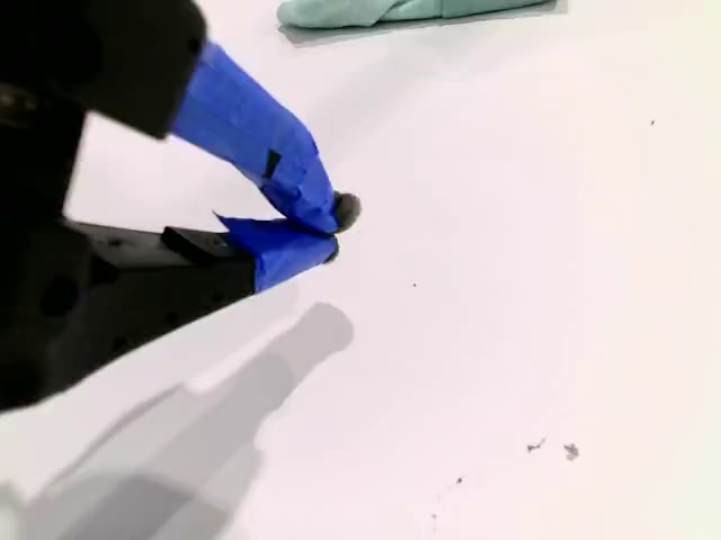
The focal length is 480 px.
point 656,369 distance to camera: 11.3 cm.
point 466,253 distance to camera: 15.5 cm.
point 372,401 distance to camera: 12.2 cm.
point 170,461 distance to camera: 12.1 cm.
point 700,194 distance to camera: 15.4 cm.
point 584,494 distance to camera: 9.7 cm.
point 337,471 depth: 11.1 cm.
